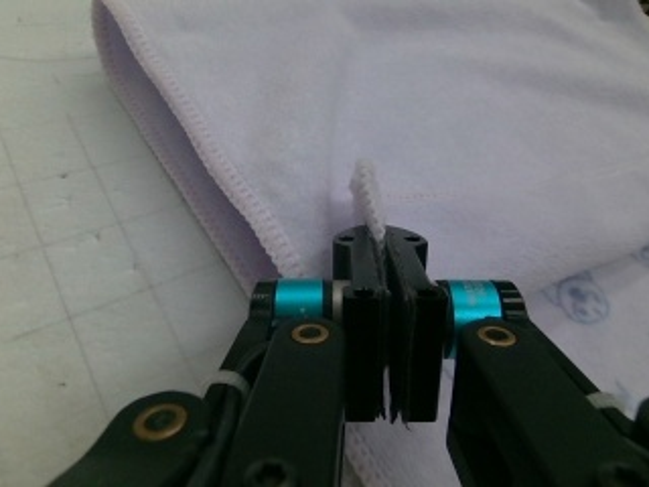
**Question:** Work out how far the cloth at pixel 469,122 is from the camera's viewpoint.
**Answer:** Estimated at 19.7cm.

**Question:** Tell me the distance from the viewpoint to the spot at pixel 343,289.
**Answer:** Its depth is about 8.2cm.

**Question:** What is the depth value of the spot at pixel 386,441?
**Answer:** I'd say 9.1cm.

**Question:** I'd like to know which is nearer the camera: the spot at pixel 100,384 or the spot at pixel 497,339.
**Answer:** It's the spot at pixel 497,339.

